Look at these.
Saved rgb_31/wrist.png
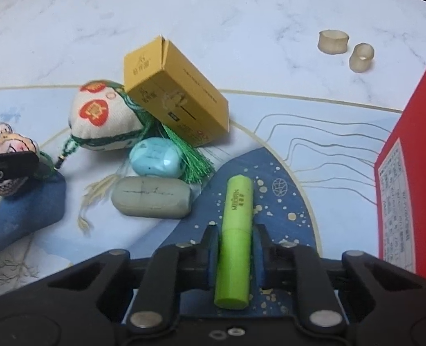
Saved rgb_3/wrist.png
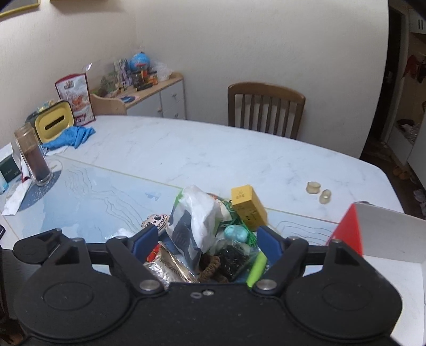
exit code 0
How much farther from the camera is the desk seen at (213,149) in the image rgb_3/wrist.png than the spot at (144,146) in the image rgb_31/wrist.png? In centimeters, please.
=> 31.8 cm
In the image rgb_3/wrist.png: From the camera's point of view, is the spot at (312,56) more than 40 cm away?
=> yes
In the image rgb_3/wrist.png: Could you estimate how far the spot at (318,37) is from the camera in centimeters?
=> 76.2 cm
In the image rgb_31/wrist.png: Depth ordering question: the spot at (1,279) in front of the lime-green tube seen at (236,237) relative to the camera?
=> no
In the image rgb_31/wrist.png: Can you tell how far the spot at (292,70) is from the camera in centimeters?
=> 26.1 cm
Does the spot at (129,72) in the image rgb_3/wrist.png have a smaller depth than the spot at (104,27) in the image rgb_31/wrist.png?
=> no
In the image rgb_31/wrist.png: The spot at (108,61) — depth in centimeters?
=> 28.8 cm
